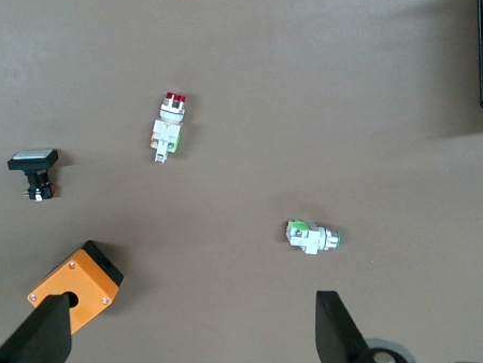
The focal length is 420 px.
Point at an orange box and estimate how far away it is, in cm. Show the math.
Position in the image: (76, 287)
Opposite edges: (57, 267), (98, 313)
Apparent size = sqrt((98 - 57)^2 + (313 - 267)^2) = 62 px
Actual size ≈ 7.4 cm
Distance from the camera = focal length * actual size / apparent size = 420 * 7.4 / 62 = 50.1 cm
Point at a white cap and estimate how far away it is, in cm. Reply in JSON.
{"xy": [33, 170], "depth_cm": 49.9}
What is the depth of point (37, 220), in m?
0.544
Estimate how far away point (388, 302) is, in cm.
56.3
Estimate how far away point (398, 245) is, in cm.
54.9
